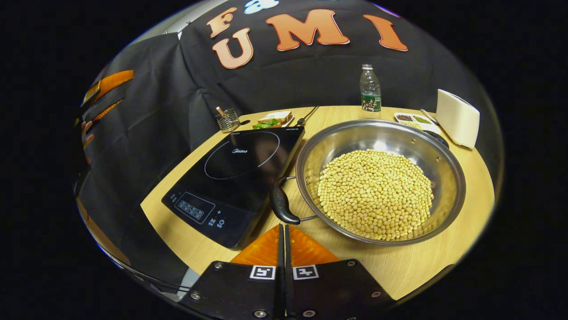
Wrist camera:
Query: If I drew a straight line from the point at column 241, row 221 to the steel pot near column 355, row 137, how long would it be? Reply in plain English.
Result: From the point at column 241, row 221 to the steel pot near column 355, row 137 it is 27.5 cm.
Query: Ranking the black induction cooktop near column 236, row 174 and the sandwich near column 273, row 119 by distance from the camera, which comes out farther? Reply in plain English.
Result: Comparing the black induction cooktop near column 236, row 174 with the sandwich near column 273, row 119, the object at greater depth is the sandwich.
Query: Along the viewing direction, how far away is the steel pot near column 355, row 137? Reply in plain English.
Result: From the look of it, the steel pot near column 355, row 137 is 27.7 cm from the camera.
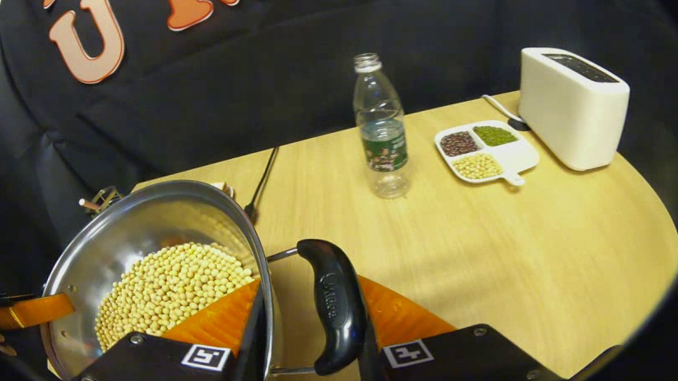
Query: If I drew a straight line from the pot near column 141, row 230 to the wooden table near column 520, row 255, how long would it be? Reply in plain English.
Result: From the pot near column 141, row 230 to the wooden table near column 520, row 255 it is 43.4 cm.
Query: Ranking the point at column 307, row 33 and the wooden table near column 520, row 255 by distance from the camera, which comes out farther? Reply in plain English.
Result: Comparing the point at column 307, row 33 with the wooden table near column 520, row 255, the object at greater depth is the point at column 307, row 33.
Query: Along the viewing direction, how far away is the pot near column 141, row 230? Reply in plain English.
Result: From the look of it, the pot near column 141, row 230 is 23.7 cm from the camera.
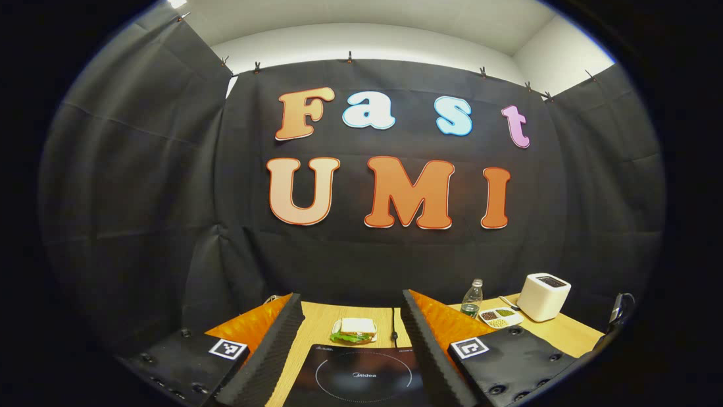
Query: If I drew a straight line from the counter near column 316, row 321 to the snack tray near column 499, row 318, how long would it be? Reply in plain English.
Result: From the counter near column 316, row 321 to the snack tray near column 499, row 318 it is 65.8 cm.
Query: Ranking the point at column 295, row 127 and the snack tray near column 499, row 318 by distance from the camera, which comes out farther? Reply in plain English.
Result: Comparing the point at column 295, row 127 with the snack tray near column 499, row 318, the object at greater depth is the point at column 295, row 127.
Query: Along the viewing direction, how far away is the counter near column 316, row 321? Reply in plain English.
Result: From the look of it, the counter near column 316, row 321 is 61.3 cm from the camera.
